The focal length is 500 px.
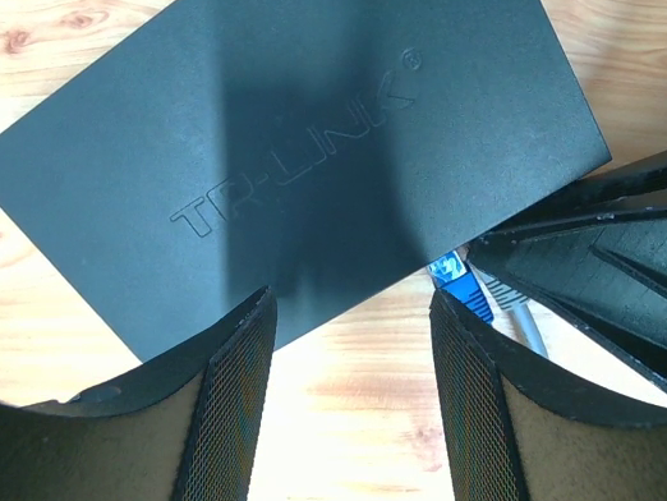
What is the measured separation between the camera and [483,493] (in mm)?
91

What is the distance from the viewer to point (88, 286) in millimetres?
157

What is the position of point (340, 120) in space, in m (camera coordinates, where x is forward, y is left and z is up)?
(0.134, -0.002, 0.035)

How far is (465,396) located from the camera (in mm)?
105

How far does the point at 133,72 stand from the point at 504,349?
0.114 meters

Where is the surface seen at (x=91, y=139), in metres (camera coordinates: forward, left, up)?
(0.139, 0.067, 0.031)

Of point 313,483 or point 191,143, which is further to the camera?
point 313,483

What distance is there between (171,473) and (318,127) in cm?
9.5

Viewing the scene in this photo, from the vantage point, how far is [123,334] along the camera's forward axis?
16.4 cm

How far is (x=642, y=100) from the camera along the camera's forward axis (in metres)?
0.154

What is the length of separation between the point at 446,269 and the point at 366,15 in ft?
0.268

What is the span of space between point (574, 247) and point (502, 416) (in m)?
0.077

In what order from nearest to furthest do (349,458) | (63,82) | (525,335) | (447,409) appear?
(447,409)
(63,82)
(525,335)
(349,458)

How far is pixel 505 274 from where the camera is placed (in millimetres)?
152

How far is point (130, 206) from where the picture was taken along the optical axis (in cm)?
14.6

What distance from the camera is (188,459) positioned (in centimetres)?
7.3

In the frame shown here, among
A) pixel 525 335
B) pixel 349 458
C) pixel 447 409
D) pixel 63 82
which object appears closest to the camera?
pixel 447 409

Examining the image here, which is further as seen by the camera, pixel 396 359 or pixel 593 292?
pixel 396 359

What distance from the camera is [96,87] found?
0.133 meters

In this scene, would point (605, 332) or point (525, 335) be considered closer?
point (605, 332)

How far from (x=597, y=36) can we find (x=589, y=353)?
118mm

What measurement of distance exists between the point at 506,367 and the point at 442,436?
13.6cm

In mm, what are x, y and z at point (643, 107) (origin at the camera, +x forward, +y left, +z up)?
(155, -101, 46)
